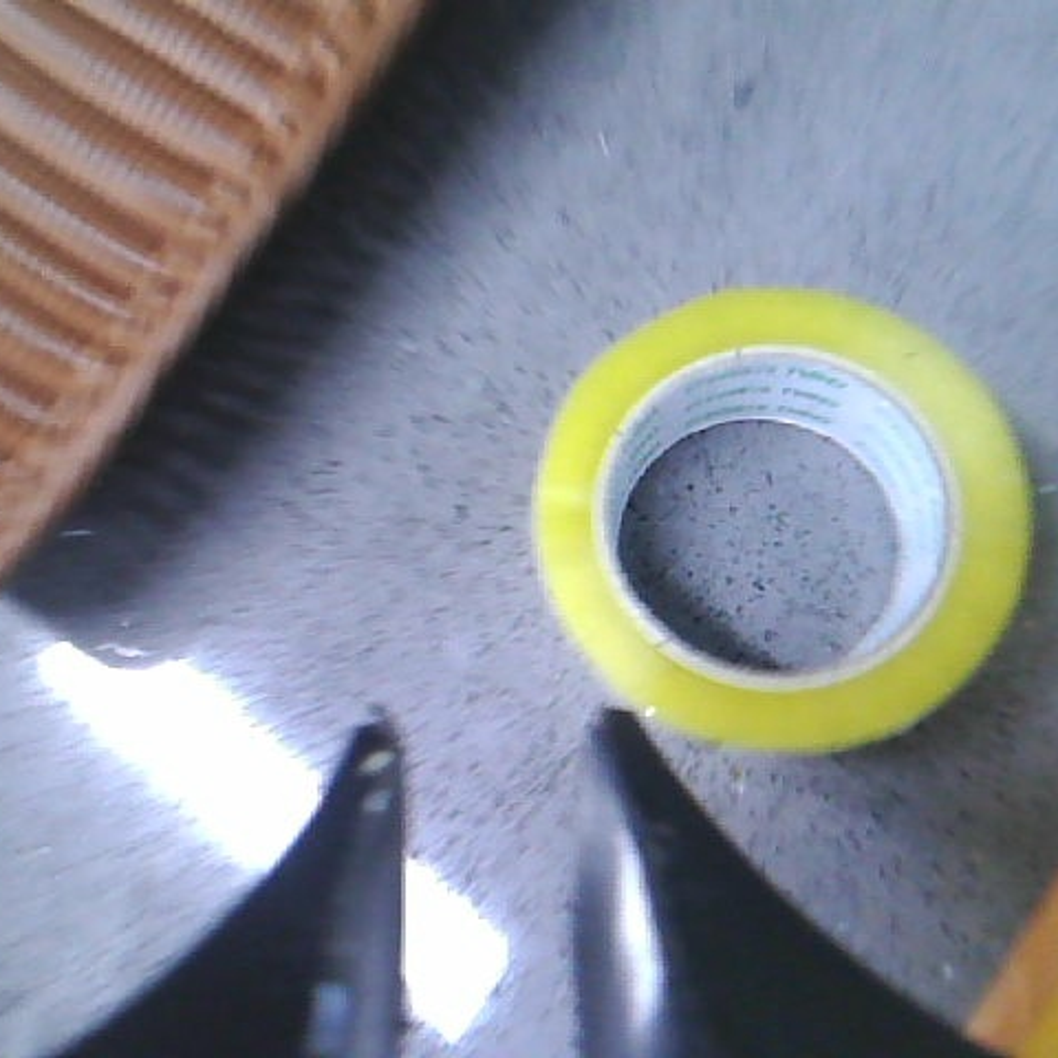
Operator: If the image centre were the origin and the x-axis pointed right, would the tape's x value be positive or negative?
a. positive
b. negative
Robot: a.
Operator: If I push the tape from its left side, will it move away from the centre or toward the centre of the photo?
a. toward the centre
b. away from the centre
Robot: b.
